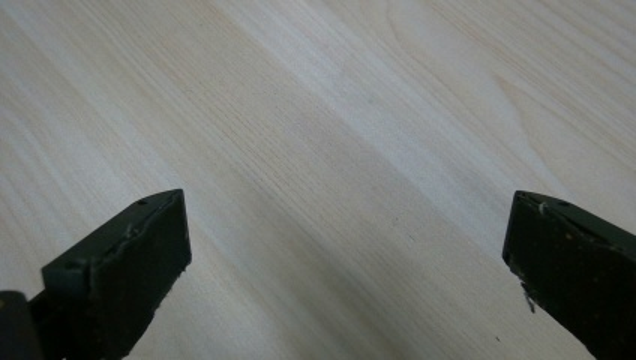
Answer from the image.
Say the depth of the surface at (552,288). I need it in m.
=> It's about 0.071 m away.
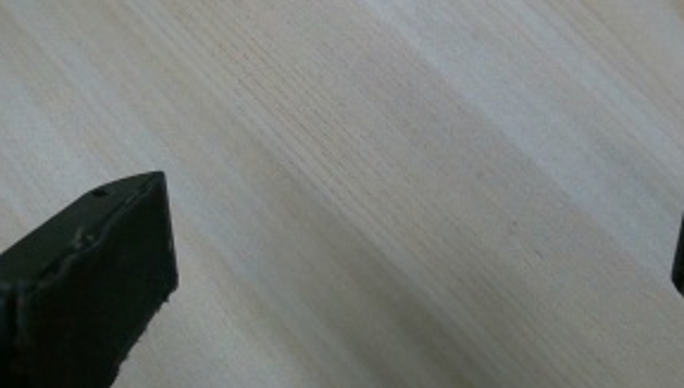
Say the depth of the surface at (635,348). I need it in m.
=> It's about 0.135 m away.
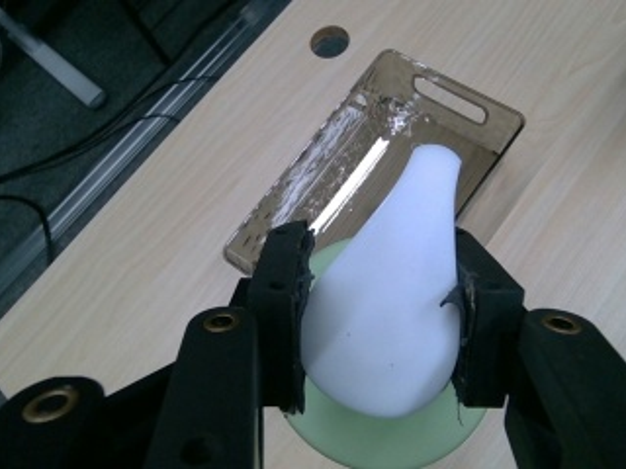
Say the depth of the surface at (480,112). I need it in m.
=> It's about 0.455 m away.
